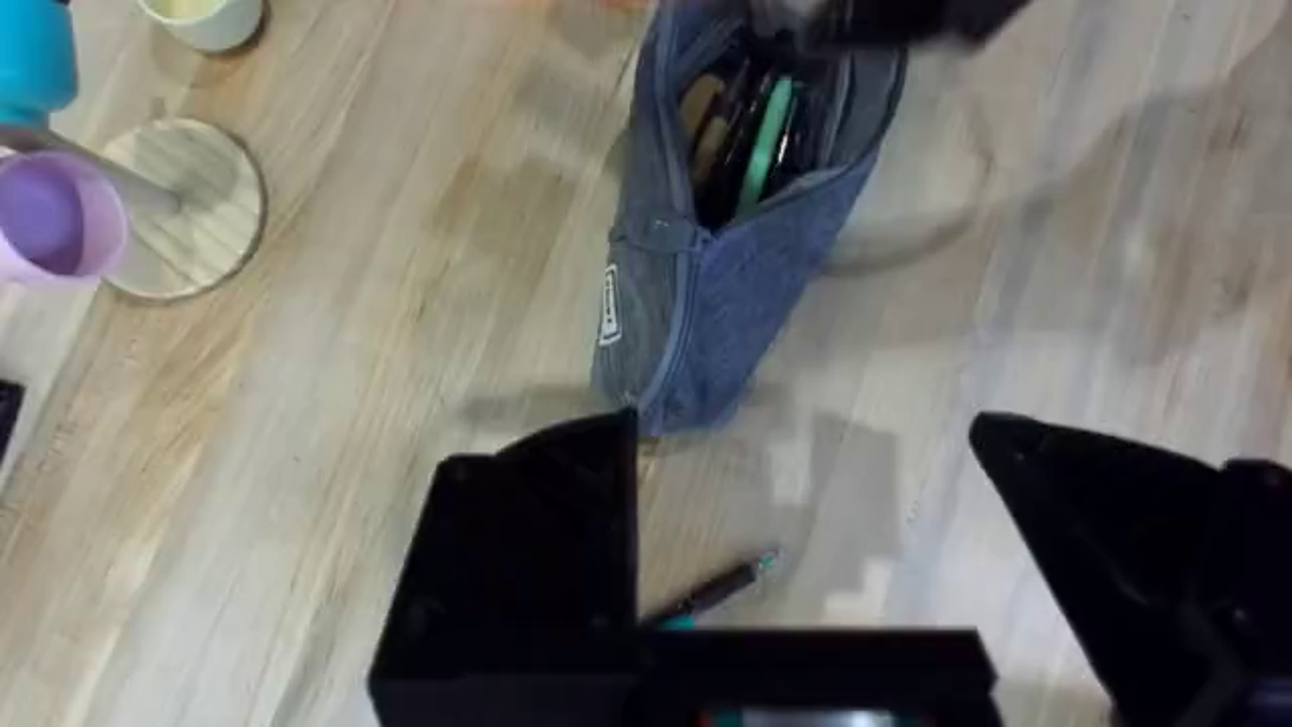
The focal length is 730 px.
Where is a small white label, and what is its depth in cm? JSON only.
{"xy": [612, 332], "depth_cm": 35.6}
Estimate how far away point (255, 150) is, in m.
0.412
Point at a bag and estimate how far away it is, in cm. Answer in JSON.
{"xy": [701, 291], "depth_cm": 32.0}
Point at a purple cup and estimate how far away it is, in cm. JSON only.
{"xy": [65, 223], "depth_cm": 33.3}
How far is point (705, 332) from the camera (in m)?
0.335
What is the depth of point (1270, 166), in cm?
40.9
